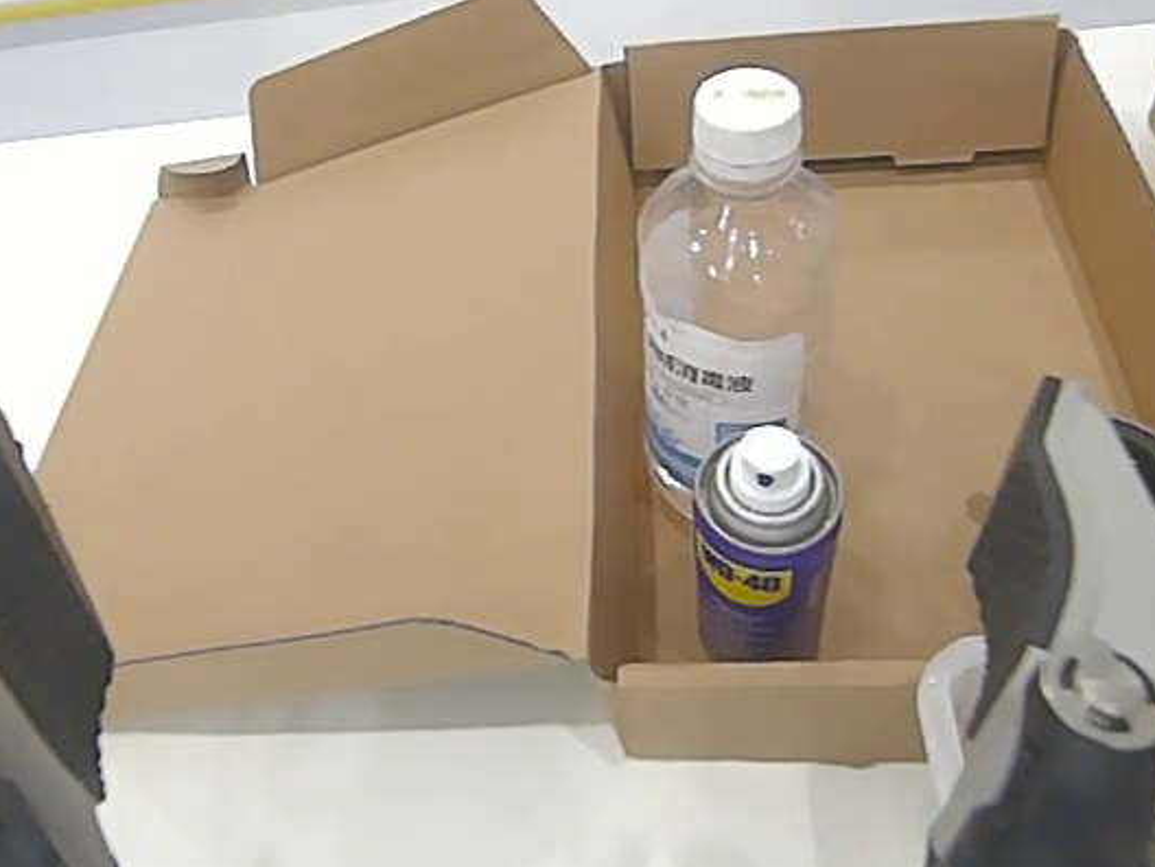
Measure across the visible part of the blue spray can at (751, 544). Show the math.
True size ≈ 4.0 cm
Edges: (696, 544), (836, 544)
Size in pixels = 836 − 696 = 140 px
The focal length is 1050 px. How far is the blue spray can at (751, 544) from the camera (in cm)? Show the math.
Depth = focal length × true size / size in pixels = 1050 × 4.0 / 140 = 30.0 cm
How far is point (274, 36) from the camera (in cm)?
224.3
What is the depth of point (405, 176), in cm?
52.2
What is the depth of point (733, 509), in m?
0.30
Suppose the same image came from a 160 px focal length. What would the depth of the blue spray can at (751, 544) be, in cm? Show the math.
Depth = focal length × true size / size in pixels = 160 × 4.0 / 140 = 4.6 cm
